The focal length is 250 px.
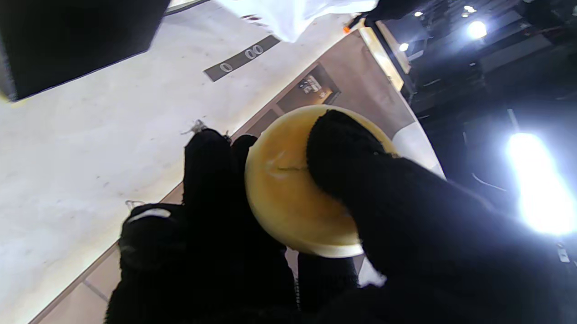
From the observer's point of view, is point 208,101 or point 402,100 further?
point 402,100

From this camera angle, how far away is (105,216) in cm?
37.5

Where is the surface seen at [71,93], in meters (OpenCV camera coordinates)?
(-0.369, -0.117, 0.402)

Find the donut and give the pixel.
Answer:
[288,199]

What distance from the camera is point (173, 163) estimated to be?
460 mm

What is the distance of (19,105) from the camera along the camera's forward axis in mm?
358

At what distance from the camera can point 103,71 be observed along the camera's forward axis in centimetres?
44.5

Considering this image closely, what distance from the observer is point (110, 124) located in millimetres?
420

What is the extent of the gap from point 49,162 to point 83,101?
0.117 metres

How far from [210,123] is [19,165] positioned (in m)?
0.312

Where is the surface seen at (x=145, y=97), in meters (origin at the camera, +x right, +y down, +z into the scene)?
(-0.280, -0.127, 0.474)

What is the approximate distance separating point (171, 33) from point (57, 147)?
34.9 centimetres

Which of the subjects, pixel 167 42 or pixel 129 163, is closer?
pixel 129 163

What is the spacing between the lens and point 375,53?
3.618 feet

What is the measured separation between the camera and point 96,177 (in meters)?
0.383

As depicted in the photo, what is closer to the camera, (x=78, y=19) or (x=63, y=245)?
(x=78, y=19)

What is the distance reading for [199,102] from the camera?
1.782 feet

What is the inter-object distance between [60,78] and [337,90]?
814 mm
